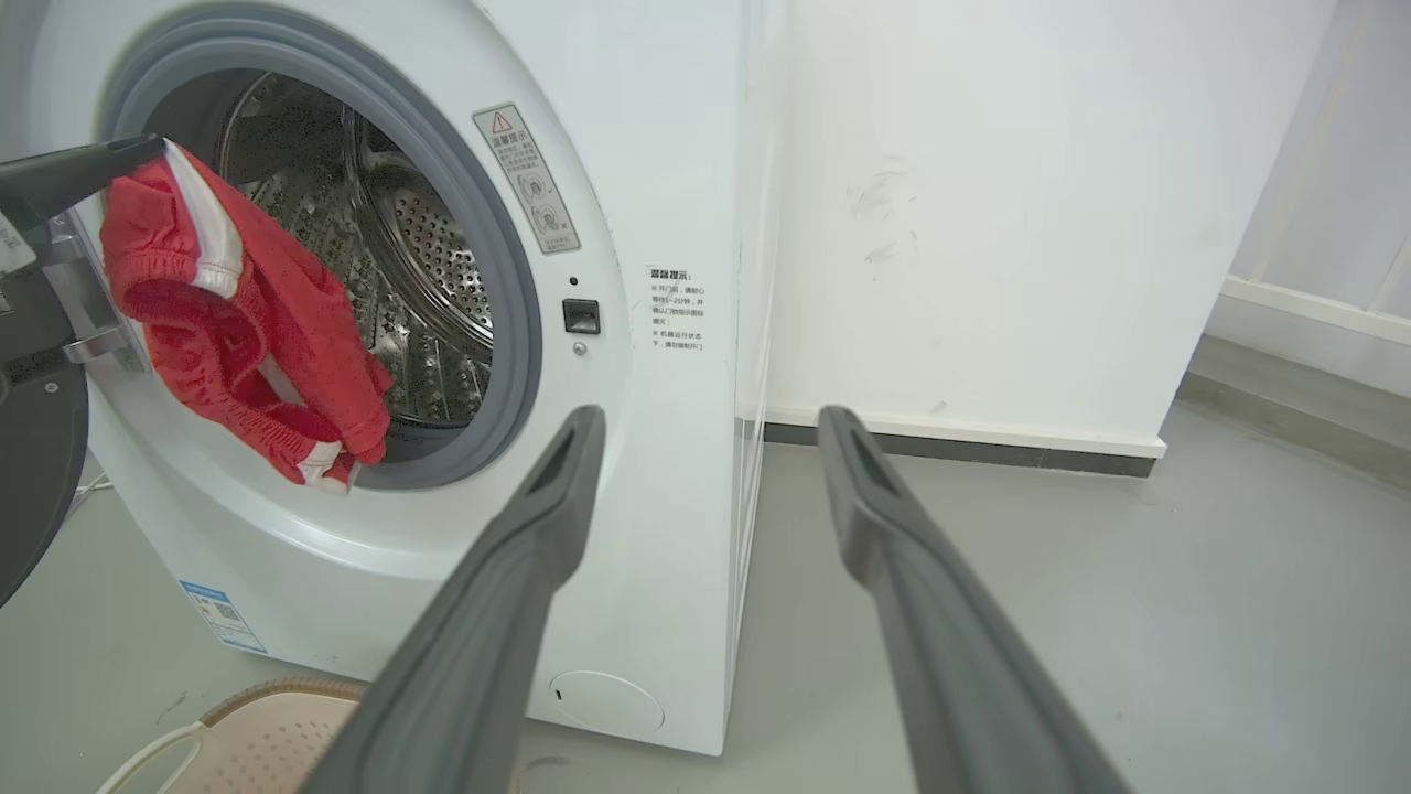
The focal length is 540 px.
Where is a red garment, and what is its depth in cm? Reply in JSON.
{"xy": [237, 301], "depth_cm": 29.6}
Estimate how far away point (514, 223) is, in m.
0.32
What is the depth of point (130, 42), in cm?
30.7
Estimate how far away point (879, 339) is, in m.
0.91
